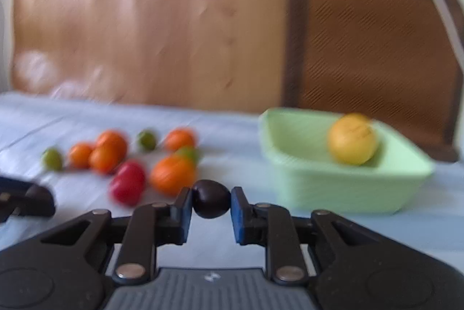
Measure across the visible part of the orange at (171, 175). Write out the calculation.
Real size ≈ 4.1 cm
Opposite edges: (153, 187), (192, 163)
Apparent size = √((192 − 153)² + (187 − 163)²) = 46 px
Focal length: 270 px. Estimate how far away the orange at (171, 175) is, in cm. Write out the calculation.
Distance from the camera = focal length × real size / apparent size = 270 × 4.1 / 46 = 24.1 cm
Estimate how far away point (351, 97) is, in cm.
43.1
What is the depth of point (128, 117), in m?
0.468
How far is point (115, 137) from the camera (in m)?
0.294
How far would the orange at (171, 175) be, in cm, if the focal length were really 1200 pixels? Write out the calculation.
Distance from the camera = focal length × real size / apparent size = 1200 × 4.1 / 46 = 107.0 cm
